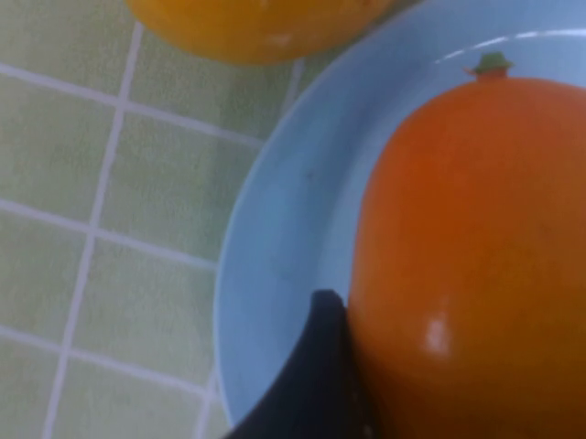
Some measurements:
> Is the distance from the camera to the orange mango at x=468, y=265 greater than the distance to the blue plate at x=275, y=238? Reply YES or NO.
NO
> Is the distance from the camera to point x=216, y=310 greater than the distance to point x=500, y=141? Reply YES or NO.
YES
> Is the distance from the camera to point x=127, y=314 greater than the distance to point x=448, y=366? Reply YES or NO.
YES
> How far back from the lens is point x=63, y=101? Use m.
Around 0.166 m.
